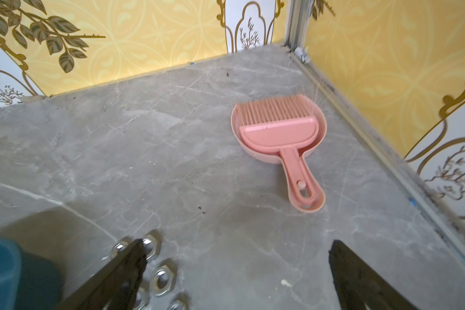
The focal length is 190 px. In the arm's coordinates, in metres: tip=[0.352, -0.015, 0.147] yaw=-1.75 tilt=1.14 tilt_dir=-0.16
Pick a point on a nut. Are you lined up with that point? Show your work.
Nut: pixel (162, 272)
Spot straight below the gripper: (241, 279)
Error right in the image ≈ -0.087 m
Error up in the image ≈ 0.006 m
Image right, in the arm's axes = (cos(yaw), sin(yaw)) = (cos(-1.75), sin(-1.75)) = (-0.178, -0.984)
Image up, in the arm's axes = (-sin(yaw), cos(yaw)) = (0.984, -0.178)
Move = error right × image right + error up × image up = -0.087 × (-0.178, -0.984) + 0.006 × (0.984, -0.178) = (0.021, 0.085) m
New position = tip + move = (0.352, -0.015) + (0.021, 0.085) = (0.373, 0.070) m
Distance to move = √(0.021² + 0.085²) = 0.088 m
Lined up (within 0.02 m)? 0.088 ≥ 0.02, so no
